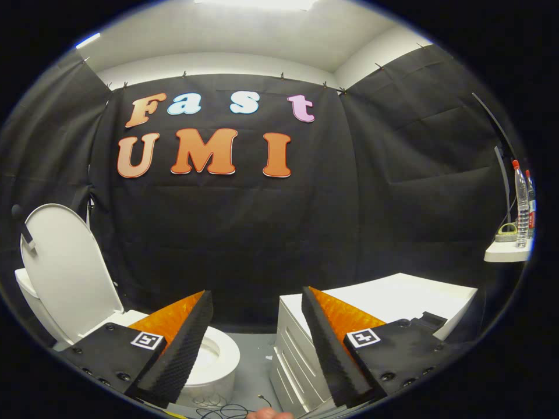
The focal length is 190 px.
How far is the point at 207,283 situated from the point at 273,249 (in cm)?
48.2

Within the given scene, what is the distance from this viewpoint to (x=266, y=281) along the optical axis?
108.7 cm

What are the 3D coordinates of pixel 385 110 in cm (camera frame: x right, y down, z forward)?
(71.6, -74.4, 95.0)

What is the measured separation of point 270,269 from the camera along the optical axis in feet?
3.581

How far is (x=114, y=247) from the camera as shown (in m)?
0.984

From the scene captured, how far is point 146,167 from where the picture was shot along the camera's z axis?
0.961 meters

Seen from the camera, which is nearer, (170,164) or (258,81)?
(170,164)

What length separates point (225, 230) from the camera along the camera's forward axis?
3.436 ft

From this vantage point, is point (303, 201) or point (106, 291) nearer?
point (106, 291)

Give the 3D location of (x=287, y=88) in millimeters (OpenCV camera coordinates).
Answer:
(92, -1061, 1185)

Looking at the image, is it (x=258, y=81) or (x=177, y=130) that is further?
(x=258, y=81)

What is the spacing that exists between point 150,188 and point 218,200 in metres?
0.454

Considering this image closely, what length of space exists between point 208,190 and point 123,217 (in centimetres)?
64.7

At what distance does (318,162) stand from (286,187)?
0.947 ft

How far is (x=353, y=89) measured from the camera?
1.174m

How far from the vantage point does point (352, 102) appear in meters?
1.200

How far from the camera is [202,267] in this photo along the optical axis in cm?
102.3

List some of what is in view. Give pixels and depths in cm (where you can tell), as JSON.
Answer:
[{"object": "white drawer cabinet", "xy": [393, 297], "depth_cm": 46.7}, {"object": "toilet seat", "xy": [222, 355], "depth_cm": 35.8}, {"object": "shelf", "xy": [506, 253]}, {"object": "toilet lid", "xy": [67, 270]}]
